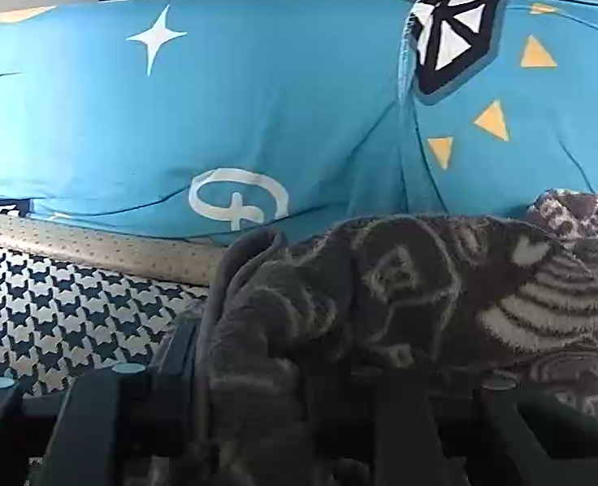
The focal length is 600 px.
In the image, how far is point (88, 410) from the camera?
0.080m

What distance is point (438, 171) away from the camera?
341 millimetres

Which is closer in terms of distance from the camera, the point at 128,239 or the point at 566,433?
the point at 566,433

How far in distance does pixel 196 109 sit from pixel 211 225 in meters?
0.079

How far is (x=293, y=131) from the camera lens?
37.4cm

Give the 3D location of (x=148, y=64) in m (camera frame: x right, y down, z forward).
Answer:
(-0.106, -0.126, 0.408)

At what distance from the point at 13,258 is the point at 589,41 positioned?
0.423 metres

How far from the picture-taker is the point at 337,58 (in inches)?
14.05

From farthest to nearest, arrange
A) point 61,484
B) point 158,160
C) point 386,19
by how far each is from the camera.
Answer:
point 158,160 → point 386,19 → point 61,484

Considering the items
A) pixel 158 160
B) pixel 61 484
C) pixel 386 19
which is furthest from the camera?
pixel 158 160

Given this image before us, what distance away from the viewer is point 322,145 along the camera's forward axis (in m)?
0.368

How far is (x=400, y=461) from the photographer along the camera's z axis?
7.1cm

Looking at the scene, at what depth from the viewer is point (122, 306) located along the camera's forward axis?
0.366 metres

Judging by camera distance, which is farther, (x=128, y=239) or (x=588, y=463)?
(x=128, y=239)

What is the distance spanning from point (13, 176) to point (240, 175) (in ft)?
0.723

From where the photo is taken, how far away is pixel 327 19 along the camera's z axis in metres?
0.360

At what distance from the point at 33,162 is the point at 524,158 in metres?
0.373

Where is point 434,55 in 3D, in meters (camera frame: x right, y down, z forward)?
(0.080, -0.107, 0.335)

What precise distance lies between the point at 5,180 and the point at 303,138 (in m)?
0.279

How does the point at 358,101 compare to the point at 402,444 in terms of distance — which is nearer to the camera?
the point at 402,444

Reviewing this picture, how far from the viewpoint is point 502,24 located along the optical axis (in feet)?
1.064

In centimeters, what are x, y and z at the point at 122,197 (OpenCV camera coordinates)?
(-13.0, -3.3, 43.3)
